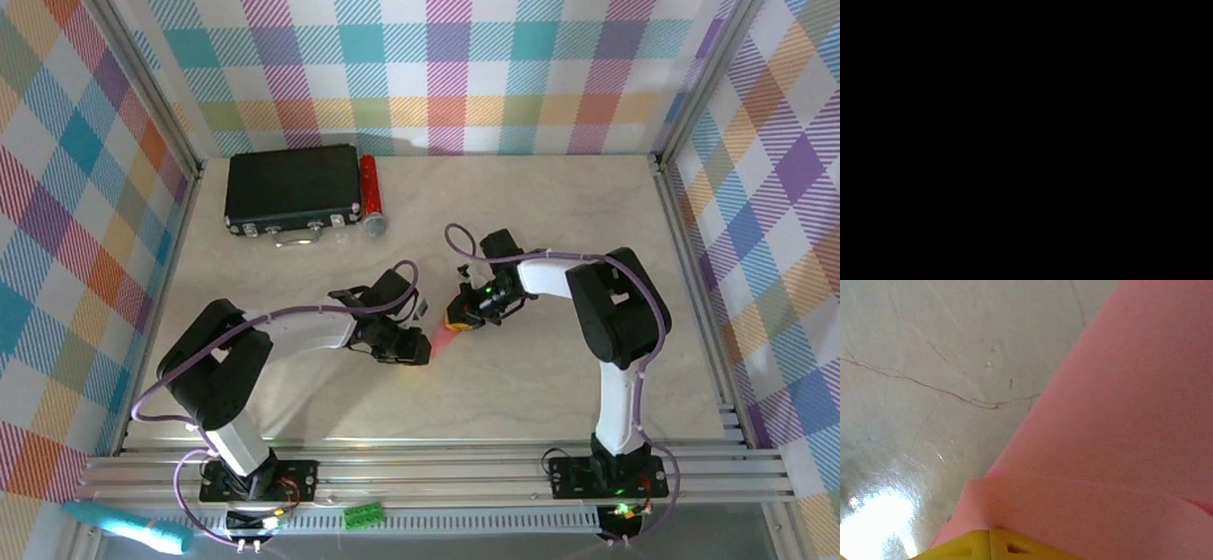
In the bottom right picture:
To grasp the paper plane at (1187, 406), the jaws have to slide right.
From the lens, the paper plane at (1187, 406) is about 5 cm away.
Looking through the wrist camera, the vertical separation between the gripper's forward line and the paper plane at (1187, 406) is 5 cm up.
